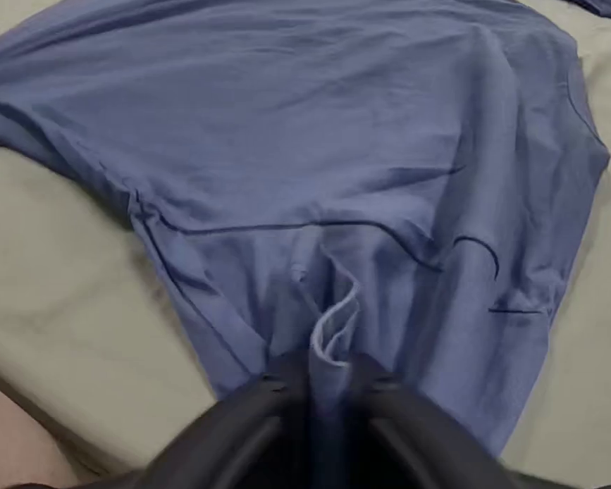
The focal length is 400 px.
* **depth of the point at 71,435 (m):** 0.121
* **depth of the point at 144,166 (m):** 0.199
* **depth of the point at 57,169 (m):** 0.204
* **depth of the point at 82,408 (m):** 0.124
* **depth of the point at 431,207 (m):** 0.183
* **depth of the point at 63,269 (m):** 0.163
